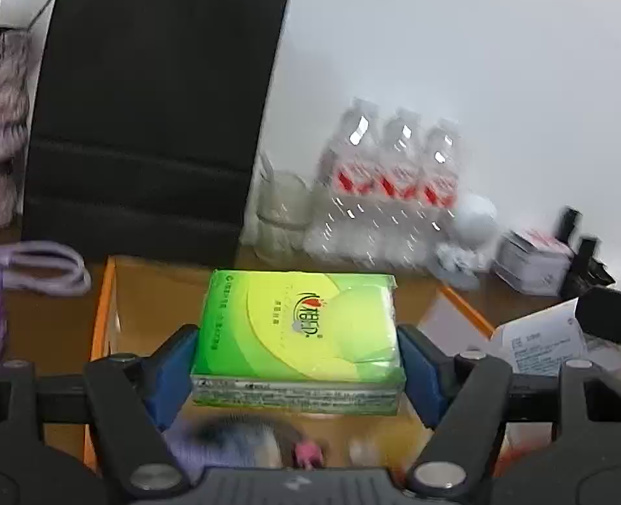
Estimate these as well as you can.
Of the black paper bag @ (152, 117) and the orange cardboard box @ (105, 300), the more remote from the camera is the black paper bag.
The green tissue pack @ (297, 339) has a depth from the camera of 14.5cm.
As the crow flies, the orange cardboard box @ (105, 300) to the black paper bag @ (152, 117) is 23.3cm.
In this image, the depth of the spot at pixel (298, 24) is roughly 57.2cm.
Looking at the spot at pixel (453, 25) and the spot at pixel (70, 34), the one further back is the spot at pixel (453, 25).
